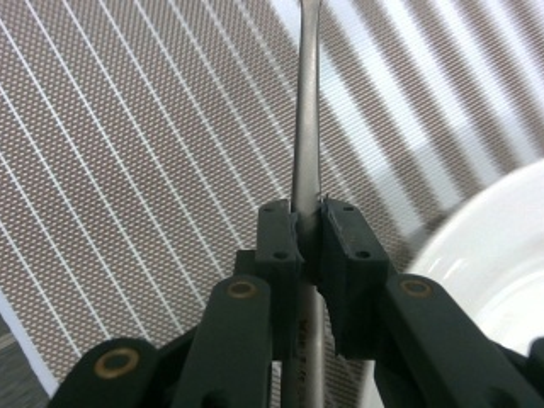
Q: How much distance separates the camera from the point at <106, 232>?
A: 14.9 cm
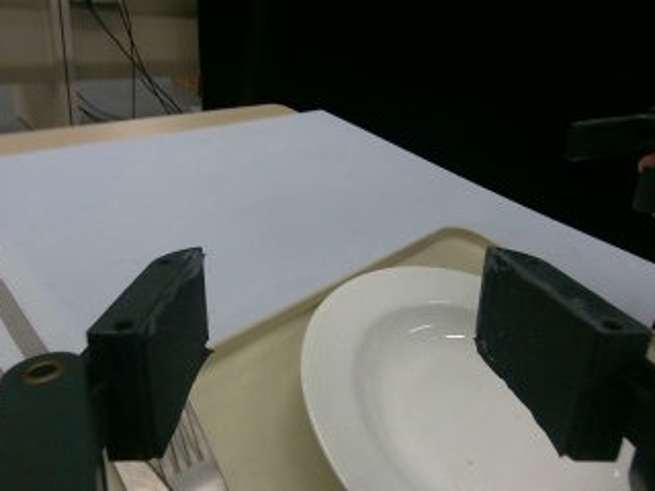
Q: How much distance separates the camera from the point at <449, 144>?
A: 105.1 cm
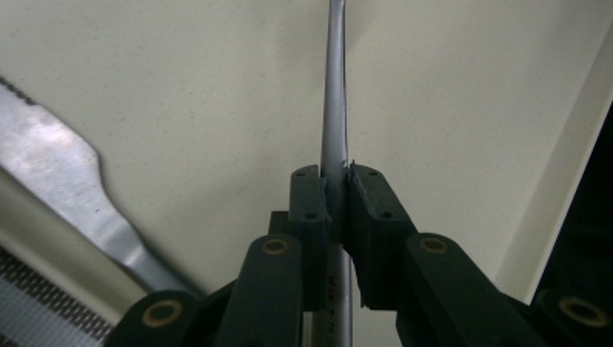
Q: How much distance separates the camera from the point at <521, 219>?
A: 16.1 cm
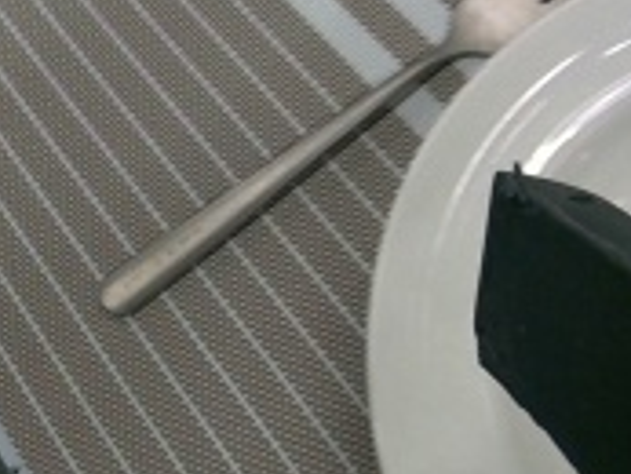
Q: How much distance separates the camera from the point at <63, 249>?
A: 24.3 cm
